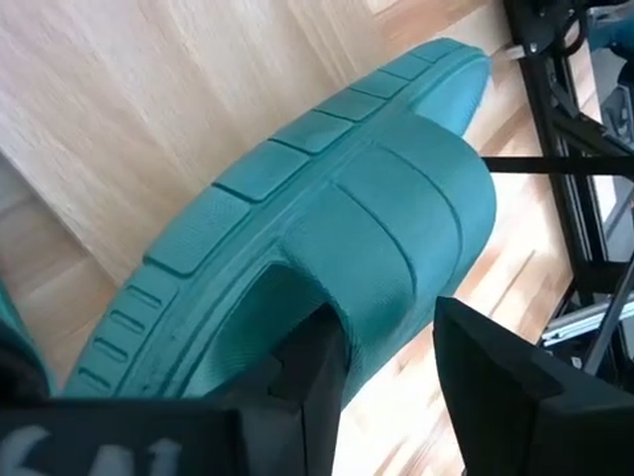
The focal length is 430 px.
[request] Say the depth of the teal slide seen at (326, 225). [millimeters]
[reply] About 111 millimeters
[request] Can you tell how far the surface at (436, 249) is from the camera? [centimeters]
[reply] About 11.5 centimeters
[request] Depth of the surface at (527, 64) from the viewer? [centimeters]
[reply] About 42.7 centimeters
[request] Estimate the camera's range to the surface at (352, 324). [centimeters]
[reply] About 10.1 centimeters
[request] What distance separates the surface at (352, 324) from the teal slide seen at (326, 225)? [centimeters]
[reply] About 2.6 centimeters
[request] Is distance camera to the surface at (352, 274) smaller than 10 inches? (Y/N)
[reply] Y
